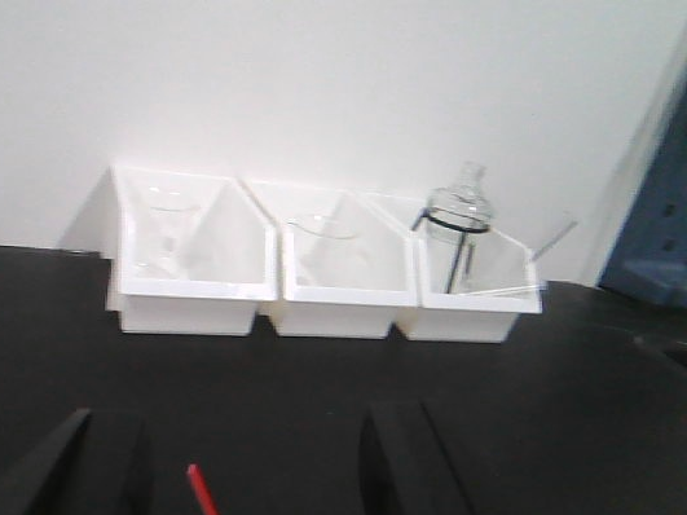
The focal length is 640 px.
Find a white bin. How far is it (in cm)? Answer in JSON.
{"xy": [193, 262], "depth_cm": 76.3}
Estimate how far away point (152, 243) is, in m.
0.746
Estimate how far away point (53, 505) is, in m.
0.086
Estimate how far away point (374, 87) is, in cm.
79.9
